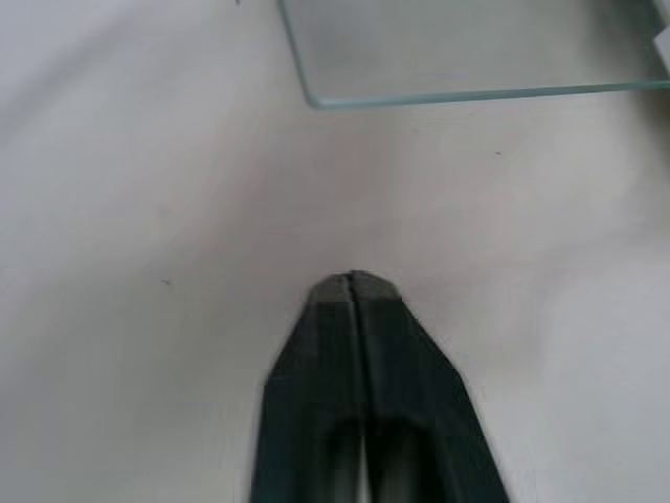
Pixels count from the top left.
The distance from the camera to the spot at pixel (227,116) is 0.11 m.
Comparing the spot at pixel (228,160) with the spot at pixel (373,297), the object at greater depth is the spot at pixel (228,160).
The image puts the spot at pixel (205,259) at a depth of 0.10 m.
Measured in 3D, the distance from the spot at pixel (530,209) to the spot at pixel (205,259) is 0.09 m.
From the viewpoint of this photo, the spot at pixel (274,292) is 0.10 m away.
The range from the camera to the spot at pixel (530,209) is 0.12 m.
